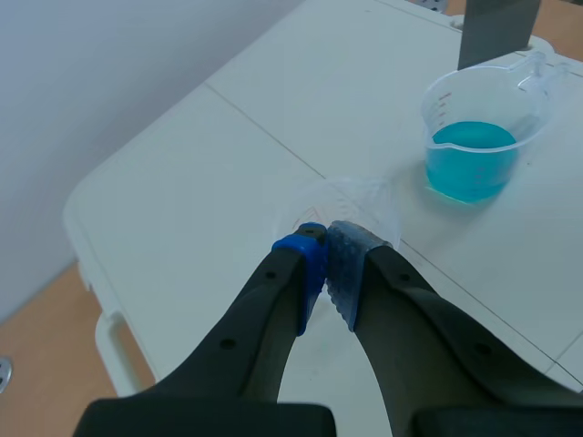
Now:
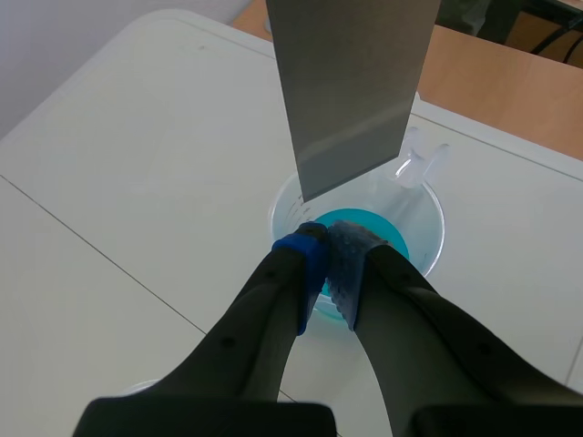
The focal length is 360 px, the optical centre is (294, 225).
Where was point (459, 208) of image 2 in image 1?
[571, 139]
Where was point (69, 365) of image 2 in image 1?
[246, 213]
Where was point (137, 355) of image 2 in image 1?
[292, 213]
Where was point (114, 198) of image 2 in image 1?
[285, 114]
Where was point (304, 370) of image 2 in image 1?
[416, 236]
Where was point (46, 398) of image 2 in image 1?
[229, 230]
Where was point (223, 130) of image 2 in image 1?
[373, 73]
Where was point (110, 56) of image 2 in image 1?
[291, 19]
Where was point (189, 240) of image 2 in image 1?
[339, 145]
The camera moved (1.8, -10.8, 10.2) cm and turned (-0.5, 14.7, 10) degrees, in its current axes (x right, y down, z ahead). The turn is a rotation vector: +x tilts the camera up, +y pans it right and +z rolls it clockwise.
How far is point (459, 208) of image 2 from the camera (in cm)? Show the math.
Match in image 1: (571, 139)
Lens distortion: small
With the camera's turn undone = (571, 139) rotated by (0.5, -14.7, -10) degrees = (431, 114)
Shift in y = 114 - 208 = -94 px
Pixels from centre = 114 - 225 = -111 px
Depth = (focal length × move down - pixels from centre × move ahead) / shift = (360 × (-10.8) - (-111) × 10.2) / (-94) = (-3888 - (-1132.2)) / (-94) = -2755.8 / (-94) = 29.3 cm
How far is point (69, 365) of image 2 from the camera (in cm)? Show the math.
Match in image 1: (246, 213)
Lens distortion: small
With the camera's turn undone = (246, 213) rotated by (0.5, -14.7, -10) degrees = (145, 226)
Shift in y = 226 - 365 = -139 px
Pixels from centre = 226 - 225 = 1 px
Depth = (focal length × move down - pixels from centre × move ahead) / shift = (360 × (-10.8) - 1 × 10.2) / (-139) = (-3888 - 10.2) / (-139) = -3898.2 / (-139) = 28.0 cm
